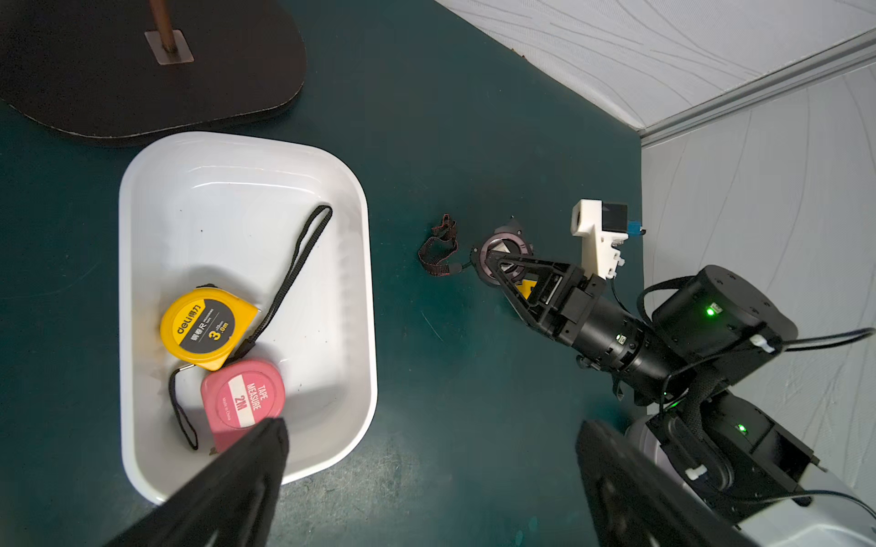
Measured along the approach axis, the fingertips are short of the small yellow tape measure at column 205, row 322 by 134 mm.
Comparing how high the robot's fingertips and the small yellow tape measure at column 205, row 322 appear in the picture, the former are lower.
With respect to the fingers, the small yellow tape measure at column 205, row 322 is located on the left.
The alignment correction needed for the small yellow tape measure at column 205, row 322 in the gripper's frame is 179 mm to the left and 58 mm down.
